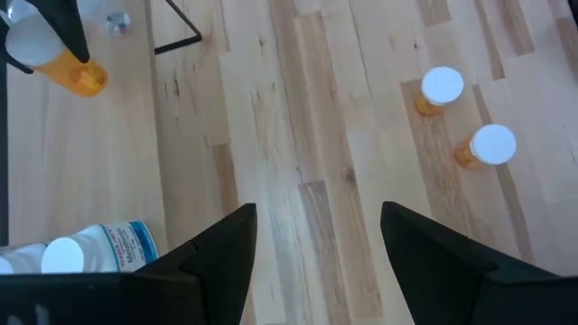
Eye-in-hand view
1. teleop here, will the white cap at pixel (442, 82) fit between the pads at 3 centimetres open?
Nope.
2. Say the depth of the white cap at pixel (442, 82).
About 34.3 centimetres from the camera.
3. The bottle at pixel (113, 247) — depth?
Approximately 23.8 centimetres.
